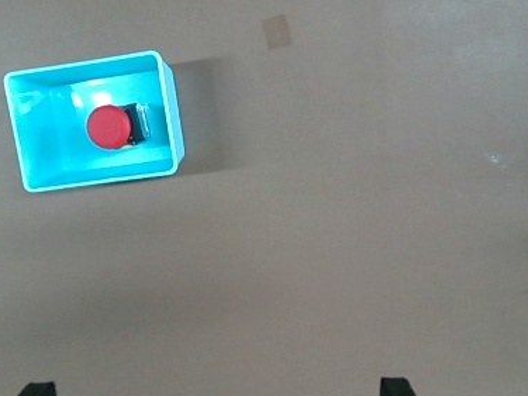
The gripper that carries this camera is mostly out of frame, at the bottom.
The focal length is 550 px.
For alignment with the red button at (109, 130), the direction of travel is left.
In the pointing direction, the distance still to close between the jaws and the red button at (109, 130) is 0.333 m.
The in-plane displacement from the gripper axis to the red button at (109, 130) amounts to 0.122 m left and 0.084 m up.
